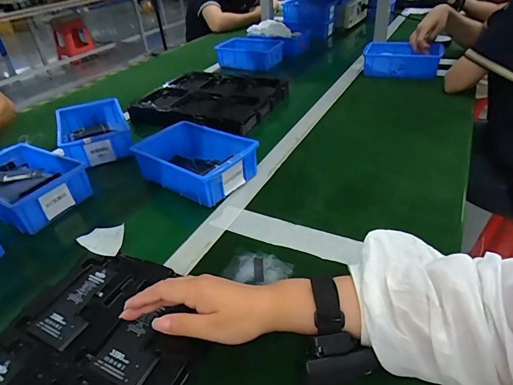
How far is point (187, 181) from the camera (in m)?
0.584
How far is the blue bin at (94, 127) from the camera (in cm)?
74.7
